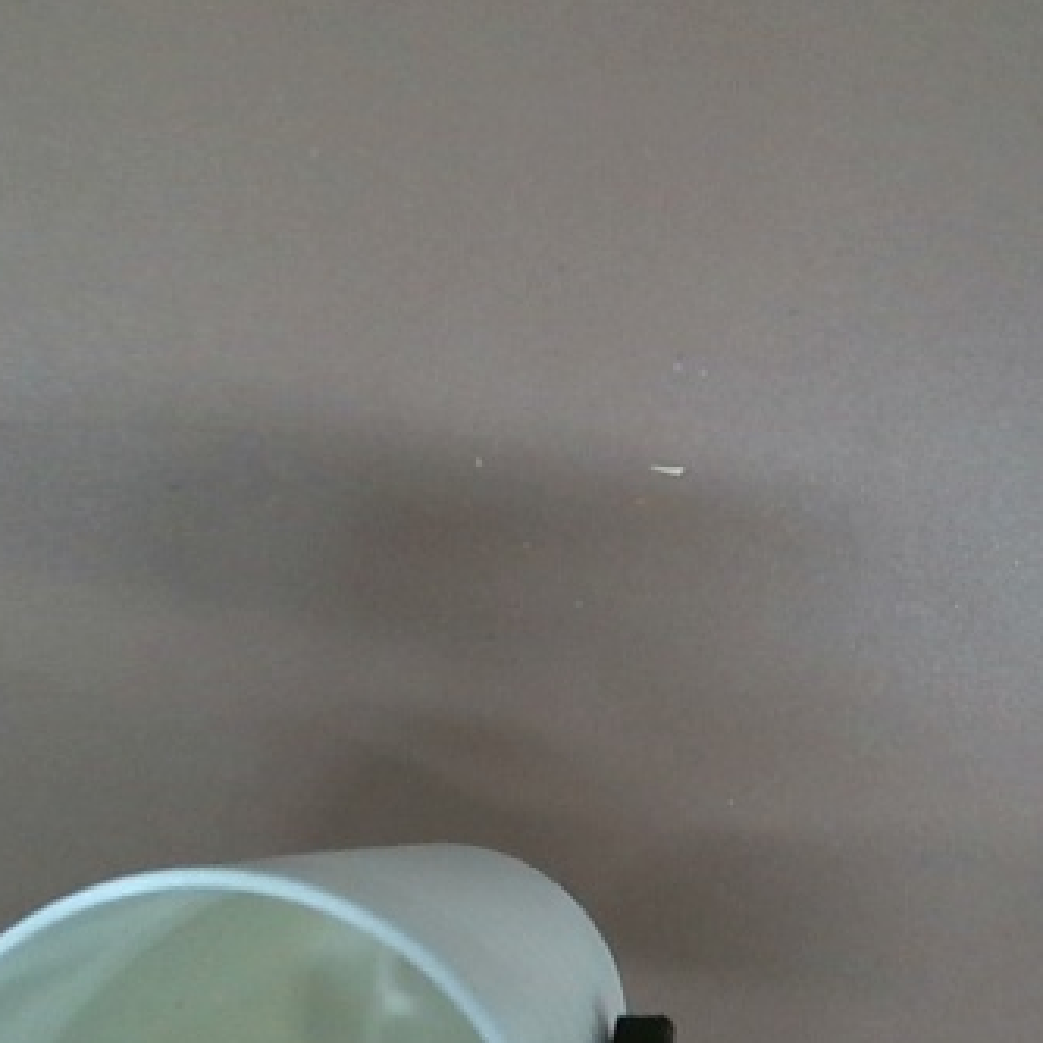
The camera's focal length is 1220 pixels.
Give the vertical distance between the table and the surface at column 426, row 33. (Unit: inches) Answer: 0.0 in
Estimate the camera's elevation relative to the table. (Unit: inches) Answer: 9.7 in
